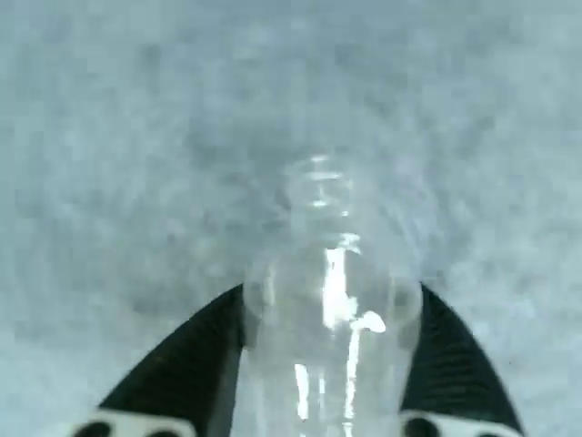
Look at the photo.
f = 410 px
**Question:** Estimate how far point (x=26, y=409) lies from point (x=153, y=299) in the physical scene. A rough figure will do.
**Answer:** 8 cm

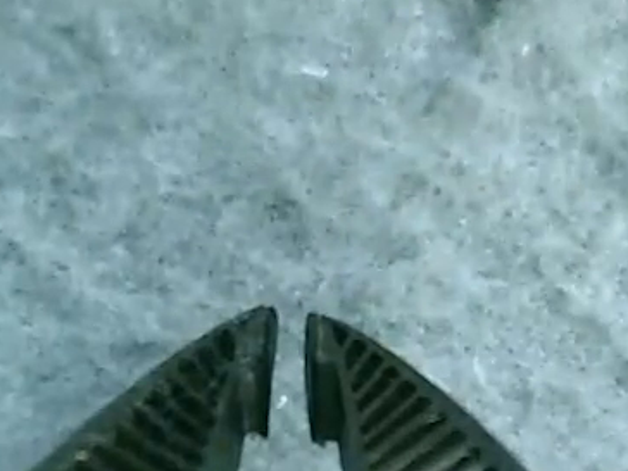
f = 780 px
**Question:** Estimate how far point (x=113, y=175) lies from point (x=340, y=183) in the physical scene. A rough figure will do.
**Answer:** 4 cm

